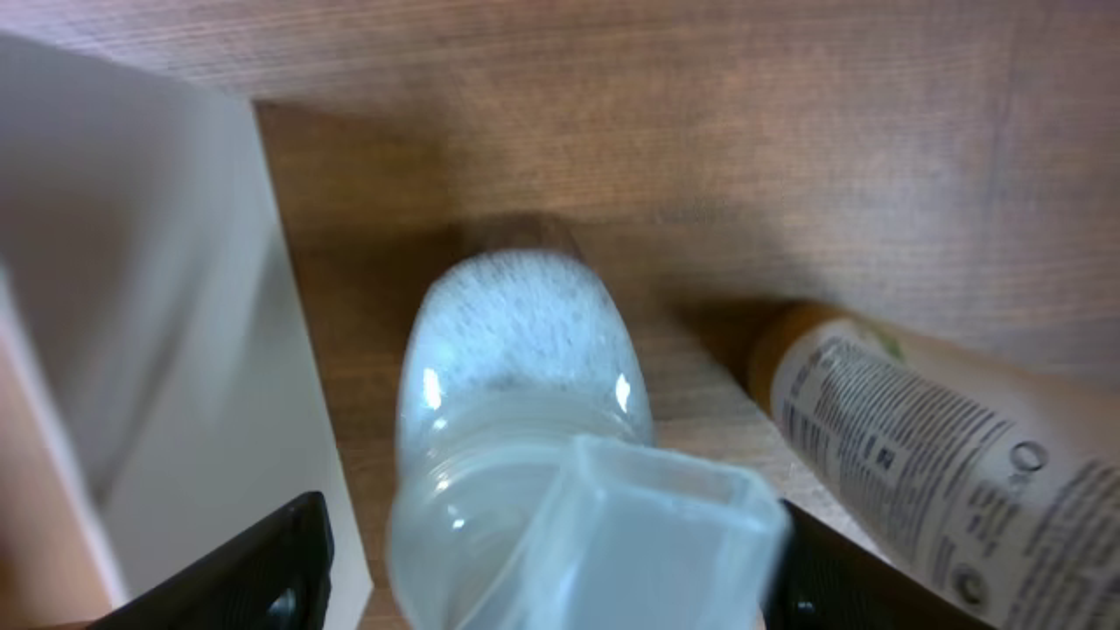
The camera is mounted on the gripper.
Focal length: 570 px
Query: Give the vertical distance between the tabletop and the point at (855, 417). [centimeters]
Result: The point at (855, 417) is 6.5 centimeters above the tabletop.
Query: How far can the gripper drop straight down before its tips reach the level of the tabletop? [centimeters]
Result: To bring its tips level with the tabletop, the hand must descend 10.9 centimeters.
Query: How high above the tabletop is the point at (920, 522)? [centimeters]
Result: Measured up from the tabletop, the point at (920, 522) is at 9.4 centimeters.
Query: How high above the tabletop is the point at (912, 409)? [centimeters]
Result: Measured up from the tabletop, the point at (912, 409) is at 7.7 centimeters.
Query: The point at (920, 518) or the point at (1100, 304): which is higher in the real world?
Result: The one that's higher is the point at (920, 518).
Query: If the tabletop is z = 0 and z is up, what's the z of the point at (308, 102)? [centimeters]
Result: Measured up from the tabletop, the point at (308, 102) is at 0.0 centimeters.
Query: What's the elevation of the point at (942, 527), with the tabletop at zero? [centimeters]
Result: Measured up from the tabletop, the point at (942, 527) is at 9.9 centimeters.
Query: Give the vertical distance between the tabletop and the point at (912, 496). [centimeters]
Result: Measured up from the tabletop, the point at (912, 496) is at 9.0 centimeters.
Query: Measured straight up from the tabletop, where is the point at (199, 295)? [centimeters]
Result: Measured up from the tabletop, the point at (199, 295) is at 5.1 centimeters.
